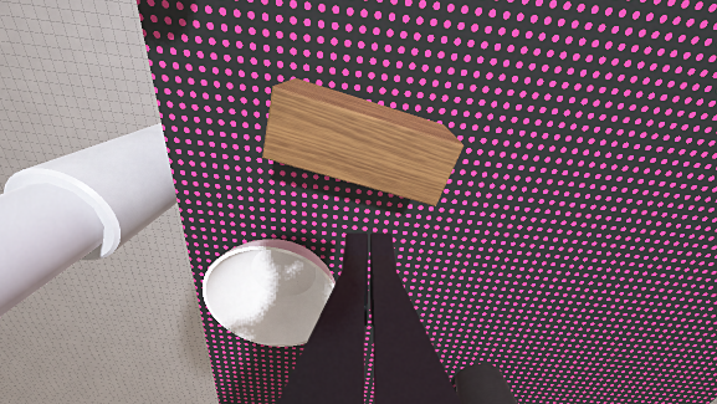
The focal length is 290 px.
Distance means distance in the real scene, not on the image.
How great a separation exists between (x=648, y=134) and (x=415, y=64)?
0.618 feet

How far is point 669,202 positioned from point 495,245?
147 millimetres

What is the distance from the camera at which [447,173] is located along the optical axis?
0.577 ft

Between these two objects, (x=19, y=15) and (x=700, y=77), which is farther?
(x=19, y=15)

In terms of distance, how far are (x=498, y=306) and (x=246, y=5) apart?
345 mm

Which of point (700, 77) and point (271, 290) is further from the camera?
point (271, 290)

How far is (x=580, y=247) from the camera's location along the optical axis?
0.264 meters

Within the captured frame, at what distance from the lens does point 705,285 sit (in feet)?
0.913

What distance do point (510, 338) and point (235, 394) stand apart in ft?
1.167

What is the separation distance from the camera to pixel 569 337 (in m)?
0.321

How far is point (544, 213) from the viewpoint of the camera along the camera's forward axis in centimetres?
24.8

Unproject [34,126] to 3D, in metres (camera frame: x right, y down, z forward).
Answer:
(-1.299, -0.308, 1.195)

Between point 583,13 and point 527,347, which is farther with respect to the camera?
point 527,347

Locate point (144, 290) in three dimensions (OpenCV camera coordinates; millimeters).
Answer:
(-1141, 468, 1602)

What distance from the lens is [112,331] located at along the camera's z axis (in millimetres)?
1770

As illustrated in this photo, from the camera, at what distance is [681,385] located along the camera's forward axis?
35.4 centimetres

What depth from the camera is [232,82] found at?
210 mm
